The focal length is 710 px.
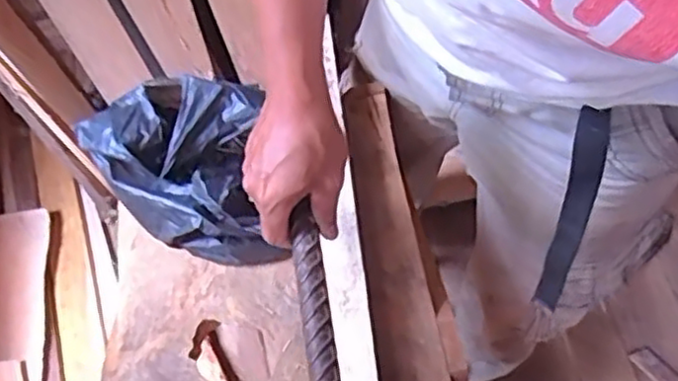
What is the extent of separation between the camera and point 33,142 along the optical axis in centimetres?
149.5

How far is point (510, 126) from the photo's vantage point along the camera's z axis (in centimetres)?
60.8

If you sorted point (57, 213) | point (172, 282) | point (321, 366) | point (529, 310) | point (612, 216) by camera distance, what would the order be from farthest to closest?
point (57, 213) > point (529, 310) > point (172, 282) > point (612, 216) > point (321, 366)

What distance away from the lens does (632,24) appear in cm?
27.4

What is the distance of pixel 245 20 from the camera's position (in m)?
1.299

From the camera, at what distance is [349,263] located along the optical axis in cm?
63.6

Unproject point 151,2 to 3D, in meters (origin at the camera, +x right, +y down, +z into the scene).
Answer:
(-0.314, -0.315, 1.184)

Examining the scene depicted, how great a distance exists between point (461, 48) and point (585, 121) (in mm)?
111

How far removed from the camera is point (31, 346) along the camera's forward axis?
126.8 centimetres

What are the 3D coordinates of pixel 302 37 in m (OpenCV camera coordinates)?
(-0.025, -0.107, 0.491)

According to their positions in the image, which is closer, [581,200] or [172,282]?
[581,200]

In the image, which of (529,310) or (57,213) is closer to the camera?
(529,310)

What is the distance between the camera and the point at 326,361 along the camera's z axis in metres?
0.521

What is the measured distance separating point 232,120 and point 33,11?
0.977 meters

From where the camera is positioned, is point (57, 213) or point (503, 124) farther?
point (57, 213)

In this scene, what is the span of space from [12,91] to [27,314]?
0.411 metres

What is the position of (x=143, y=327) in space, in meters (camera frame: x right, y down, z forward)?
(-0.186, 0.131, 0.675)

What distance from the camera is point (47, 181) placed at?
1.444 metres

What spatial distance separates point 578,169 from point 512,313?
0.319 metres

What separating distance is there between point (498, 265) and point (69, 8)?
0.821 metres

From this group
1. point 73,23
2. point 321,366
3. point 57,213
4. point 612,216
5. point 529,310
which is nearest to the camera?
point 321,366

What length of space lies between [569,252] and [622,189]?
0.246ft

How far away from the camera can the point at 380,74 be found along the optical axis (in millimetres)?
756
